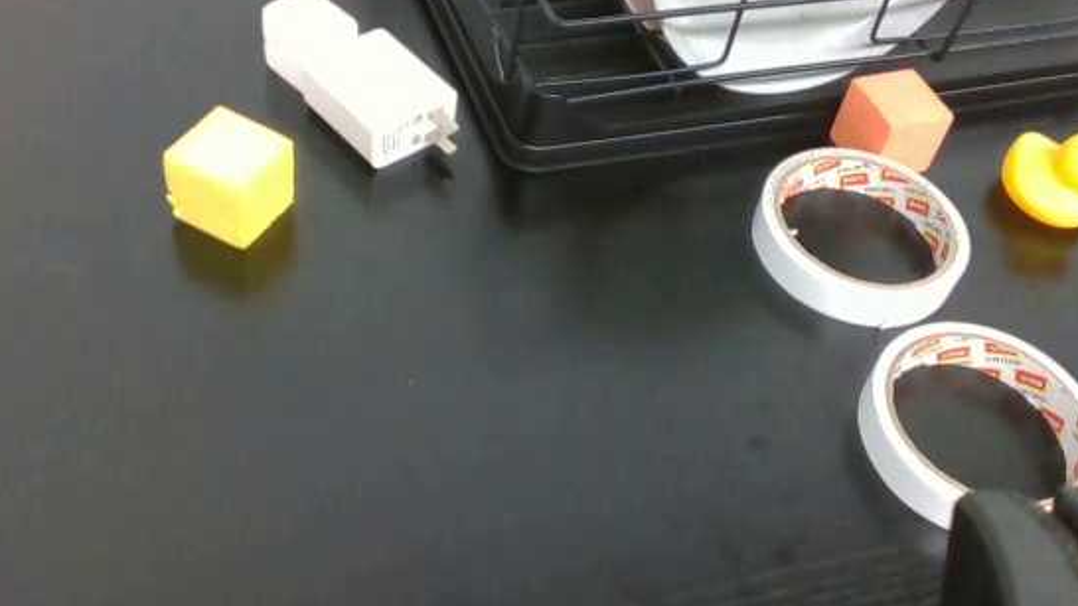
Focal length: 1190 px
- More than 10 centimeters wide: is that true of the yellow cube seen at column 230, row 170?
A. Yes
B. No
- B
